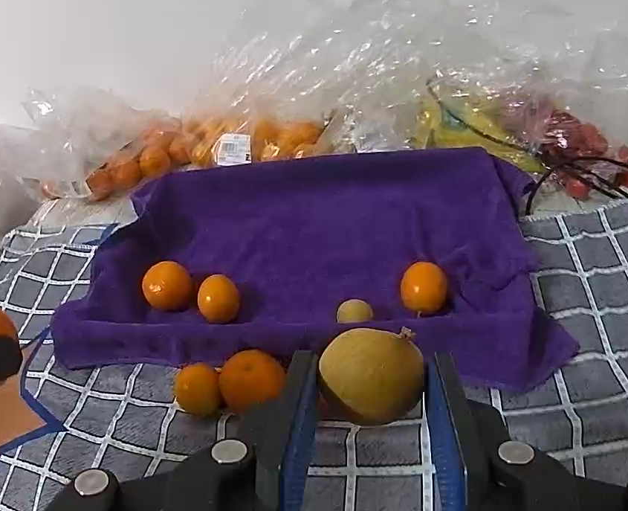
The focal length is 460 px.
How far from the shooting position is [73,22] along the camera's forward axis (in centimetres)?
51.6

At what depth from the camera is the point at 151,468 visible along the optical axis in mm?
261

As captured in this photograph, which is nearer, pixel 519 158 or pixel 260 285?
pixel 260 285

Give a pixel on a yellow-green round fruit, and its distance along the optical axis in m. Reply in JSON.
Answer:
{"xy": [371, 379], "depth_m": 0.108}

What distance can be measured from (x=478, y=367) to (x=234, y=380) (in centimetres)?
15.0

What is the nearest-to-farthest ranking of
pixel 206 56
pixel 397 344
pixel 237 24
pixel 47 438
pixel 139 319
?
pixel 397 344
pixel 47 438
pixel 139 319
pixel 237 24
pixel 206 56

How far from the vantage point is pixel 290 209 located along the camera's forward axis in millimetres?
437

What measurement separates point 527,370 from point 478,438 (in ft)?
0.658

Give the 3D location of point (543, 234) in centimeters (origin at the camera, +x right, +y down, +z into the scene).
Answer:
(19.1, -1.7, 34.9)

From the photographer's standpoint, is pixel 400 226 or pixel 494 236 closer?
pixel 494 236

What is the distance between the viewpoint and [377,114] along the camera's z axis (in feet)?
1.447

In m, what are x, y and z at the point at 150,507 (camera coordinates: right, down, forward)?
(-0.031, 0.045, 0.069)

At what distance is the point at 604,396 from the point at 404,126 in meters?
0.311

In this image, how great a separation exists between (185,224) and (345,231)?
166mm

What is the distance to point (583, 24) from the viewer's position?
41.4 centimetres

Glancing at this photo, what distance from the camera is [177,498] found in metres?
0.066

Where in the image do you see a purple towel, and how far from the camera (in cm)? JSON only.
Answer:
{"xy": [326, 219], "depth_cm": 41.6}

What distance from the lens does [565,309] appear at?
289 millimetres

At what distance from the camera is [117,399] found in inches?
12.12
